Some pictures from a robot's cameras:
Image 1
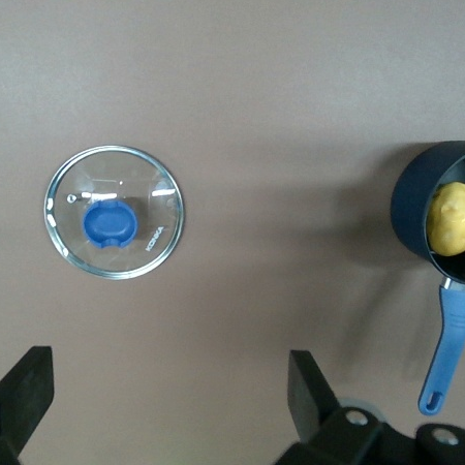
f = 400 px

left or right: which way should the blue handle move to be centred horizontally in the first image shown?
left
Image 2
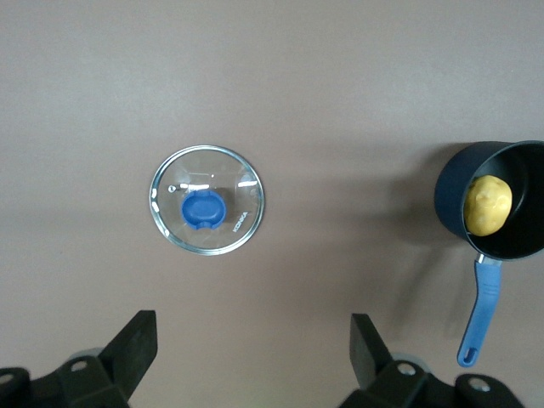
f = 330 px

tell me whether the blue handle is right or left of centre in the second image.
right
